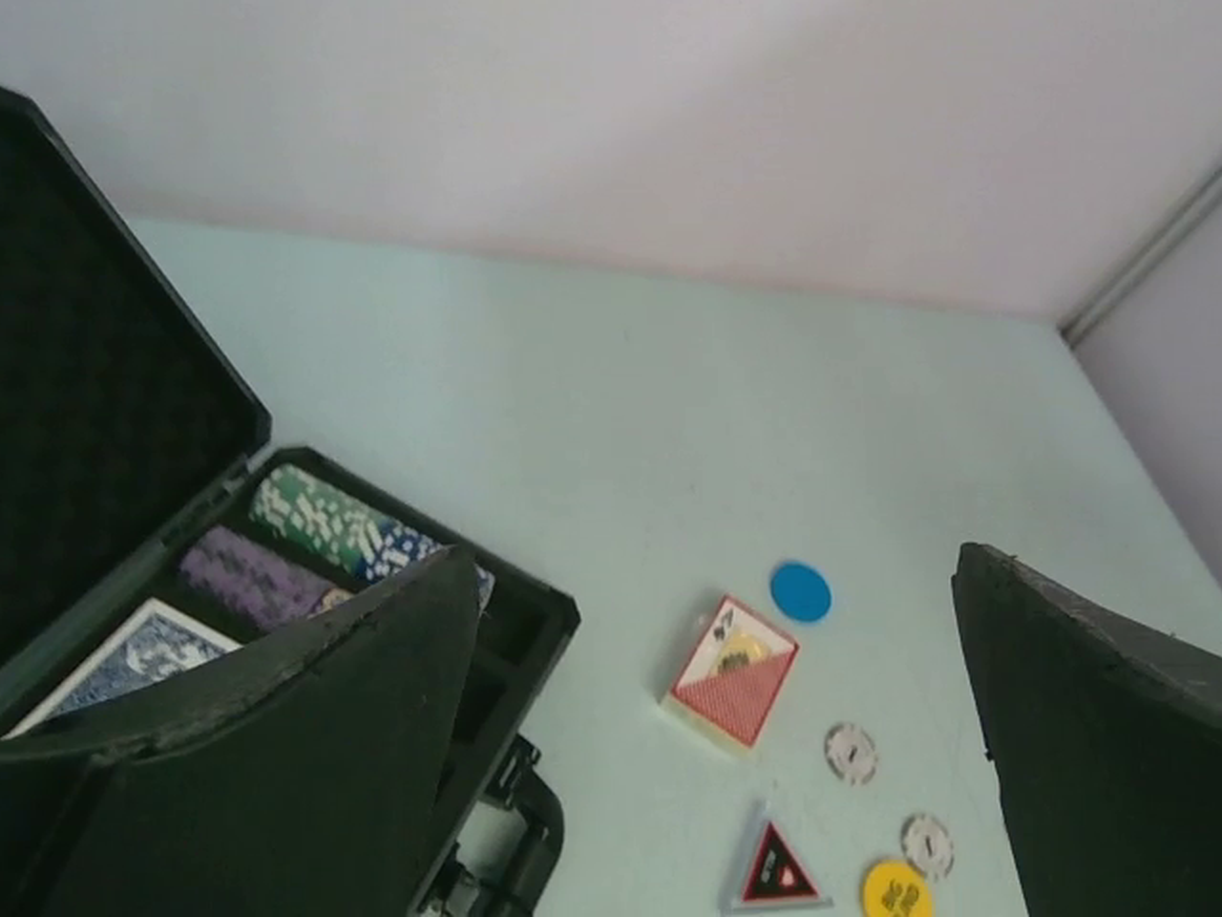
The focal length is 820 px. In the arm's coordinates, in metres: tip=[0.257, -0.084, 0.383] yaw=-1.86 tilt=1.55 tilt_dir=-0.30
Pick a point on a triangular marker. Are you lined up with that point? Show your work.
Triangular marker: pixel (776, 874)
Spot straight below the gripper: (455, 914)
Gap right in the picture ≈ 0.186 m
Gap up in the picture ≈ 0.033 m
Picture right, in the arm's axes = (cos(yaw), sin(yaw)) = (cos(-1.86), sin(-1.86)) = (-0.285, -0.958)
Picture up, in the arm's axes = (-sin(yaw), cos(yaw)) = (0.958, -0.285)
Move = gap right · picture right + gap up · picture up = 0.186 · (-0.285, -0.958) + 0.033 · (0.958, -0.285) = (-0.021, -0.188) m
Goal = tip + move = (0.257, -0.084) + (-0.021, -0.188) = (0.236, -0.272) m
Length of the move = √((-0.021)² + (-0.188)²) = 0.189 m
Lined up (within 0.02 m)? 0.189 ≥ 0.02, so no
